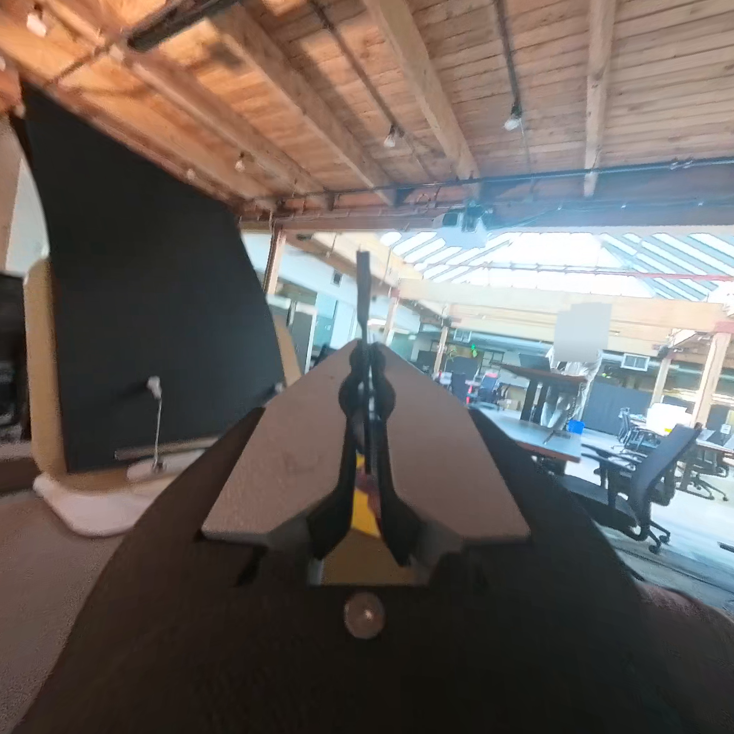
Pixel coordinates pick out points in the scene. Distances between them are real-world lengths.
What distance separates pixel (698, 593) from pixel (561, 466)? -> 1.31 meters
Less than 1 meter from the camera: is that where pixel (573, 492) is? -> no
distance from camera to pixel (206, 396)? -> Estimated at 0.41 meters.
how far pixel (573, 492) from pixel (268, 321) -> They're about 2.03 meters apart.
